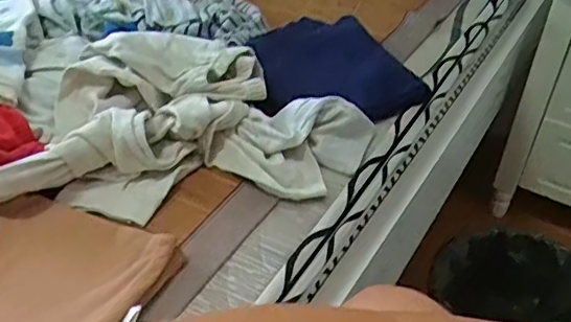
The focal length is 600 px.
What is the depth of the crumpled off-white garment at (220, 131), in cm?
63.5
